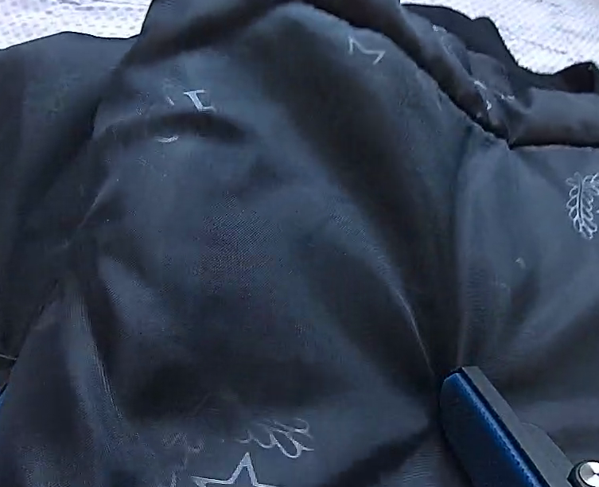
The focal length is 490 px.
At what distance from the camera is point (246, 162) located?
4.00 inches

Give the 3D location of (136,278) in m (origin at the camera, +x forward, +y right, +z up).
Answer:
(0.088, -0.030, -0.007)

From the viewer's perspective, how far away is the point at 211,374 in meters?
0.089

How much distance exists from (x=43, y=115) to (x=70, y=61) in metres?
0.019

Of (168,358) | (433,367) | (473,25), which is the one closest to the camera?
(168,358)

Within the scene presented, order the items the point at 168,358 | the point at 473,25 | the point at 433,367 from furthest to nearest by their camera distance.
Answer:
the point at 473,25 > the point at 433,367 > the point at 168,358

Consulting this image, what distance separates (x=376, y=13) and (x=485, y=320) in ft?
0.285

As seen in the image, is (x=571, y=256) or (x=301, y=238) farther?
(x=571, y=256)

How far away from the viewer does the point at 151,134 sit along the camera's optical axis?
98 mm

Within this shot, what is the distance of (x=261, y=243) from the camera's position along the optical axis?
3.83 inches

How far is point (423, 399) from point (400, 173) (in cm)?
5.2

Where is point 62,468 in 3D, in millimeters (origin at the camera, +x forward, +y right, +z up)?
(73, -41, -40)

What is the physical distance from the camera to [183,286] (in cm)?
8.9

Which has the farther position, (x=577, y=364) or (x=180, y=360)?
(x=577, y=364)

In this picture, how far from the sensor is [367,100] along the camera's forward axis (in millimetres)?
111

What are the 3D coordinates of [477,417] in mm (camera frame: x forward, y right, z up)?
(95, 39, -37)

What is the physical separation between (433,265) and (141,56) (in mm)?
85

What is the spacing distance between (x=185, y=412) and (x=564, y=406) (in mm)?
97

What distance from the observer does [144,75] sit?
10.6 cm

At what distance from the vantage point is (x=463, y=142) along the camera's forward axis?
134 mm

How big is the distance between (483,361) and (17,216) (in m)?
0.118

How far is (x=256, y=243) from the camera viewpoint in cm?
9.7
